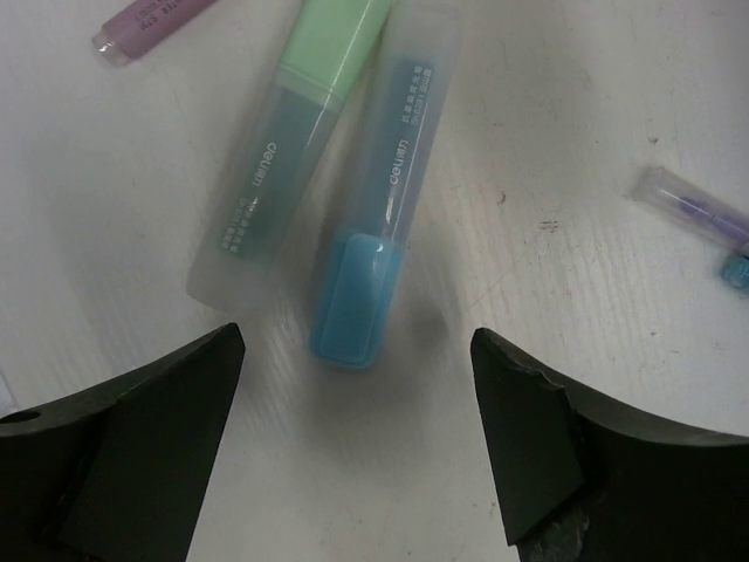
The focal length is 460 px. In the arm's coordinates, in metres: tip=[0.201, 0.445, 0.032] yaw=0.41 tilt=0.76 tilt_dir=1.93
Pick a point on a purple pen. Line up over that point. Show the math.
Purple pen: at (153, 18)
Going straight down, the gripper lands at: (355, 338)
Error right in the image: about -0.062 m
Error up in the image: about 0.099 m
Image right, in the arm's axes = (cos(yaw), sin(yaw)) = (cos(0.41), sin(0.41)) = (0.917, 0.399)
Image up, in the arm's axes = (-sin(yaw), cos(yaw)) = (-0.399, 0.917)
Move = error right * image right + error up * image up = -0.062 * (0.917, 0.399) + 0.099 * (-0.399, 0.917) = (-0.096, 0.066) m
Goal = tip + move = (0.201, 0.445) + (-0.096, 0.066) = (0.105, 0.511) m
Distance to move = sqrt((-0.096)^2 + 0.066^2) = 0.116 m
Already lined up (within 0.02 m)? 0.116 >= 0.02, so no
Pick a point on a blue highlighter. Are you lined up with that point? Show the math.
Blue highlighter: at (375, 251)
Going straight down, the gripper lands at: (355, 338)
Error right in the image: about 0.006 m
Error up in the image: about 0.029 m
Image right, in the arm's axes = (cos(yaw), sin(yaw)) = (cos(0.41), sin(0.41)) = (0.917, 0.399)
Image up, in the arm's axes = (-sin(yaw), cos(yaw)) = (-0.399, 0.917)
Move = error right * image right + error up * image up = 0.006 * (0.917, 0.399) + 0.029 * (-0.399, 0.917) = (-0.006, 0.029) m
Goal = tip + move = (0.201, 0.445) + (-0.006, 0.029) = (0.195, 0.474) m
Distance to move = sqrt((-0.006)^2 + 0.029^2) = 0.030 m
Lined up (within 0.02 m)? 0.030 >= 0.02, so no
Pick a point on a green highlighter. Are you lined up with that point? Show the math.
Green highlighter: at (294, 153)
Going straight down, the gripper lands at: (355, 338)
Error right in the image: about -0.018 m
Error up in the image: about 0.058 m
Image right, in the arm's axes = (cos(yaw), sin(yaw)) = (cos(0.41), sin(0.41)) = (0.917, 0.399)
Image up, in the arm's axes = (-sin(yaw), cos(yaw)) = (-0.399, 0.917)
Move = error right * image right + error up * image up = -0.018 * (0.917, 0.399) + 0.058 * (-0.399, 0.917) = (-0.040, 0.046) m
Goal = tip + move = (0.201, 0.445) + (-0.040, 0.046) = (0.161, 0.491) m
Distance to move = sqrt((-0.040)^2 + 0.046^2) = 0.061 m
Lined up (within 0.02 m)? 0.061 >= 0.02, so no
